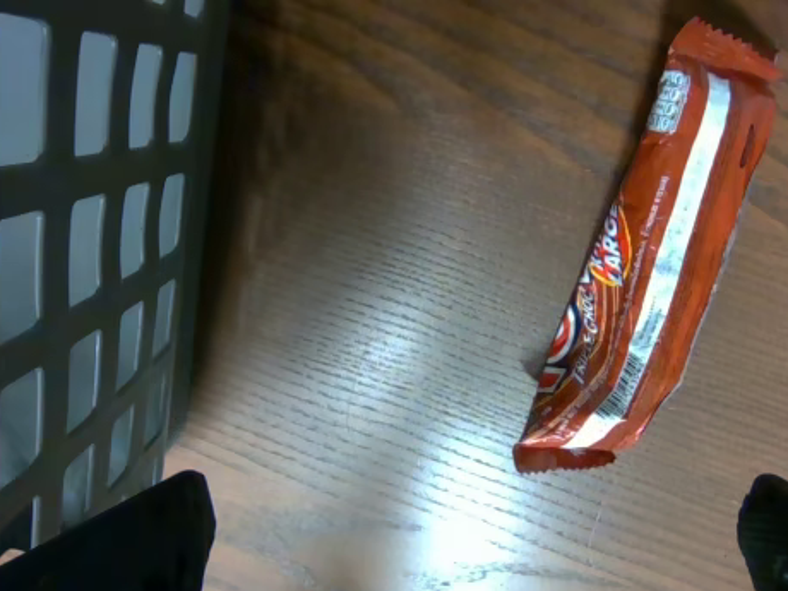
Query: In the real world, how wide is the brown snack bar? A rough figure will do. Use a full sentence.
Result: The estimated width of the brown snack bar is 0.04 m.
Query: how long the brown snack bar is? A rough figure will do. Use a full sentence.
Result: The maximum extent of the brown snack bar is roughly 0.17 m.
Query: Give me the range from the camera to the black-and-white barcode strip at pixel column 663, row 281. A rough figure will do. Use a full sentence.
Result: The black-and-white barcode strip at pixel column 663, row 281 is at a depth of 0.19 m.
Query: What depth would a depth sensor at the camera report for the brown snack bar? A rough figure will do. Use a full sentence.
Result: The brown snack bar sits 0.21 m from the camera.
